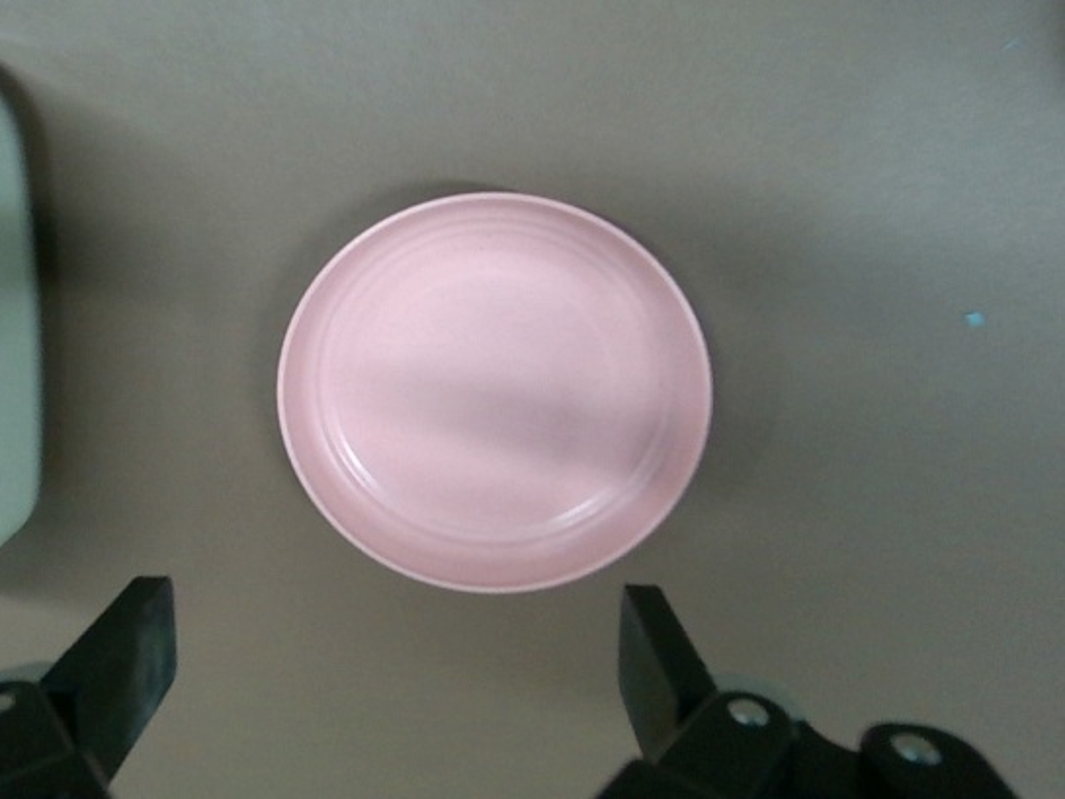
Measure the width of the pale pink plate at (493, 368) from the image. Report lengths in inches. 7.9
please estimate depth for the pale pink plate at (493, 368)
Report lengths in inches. 14.4
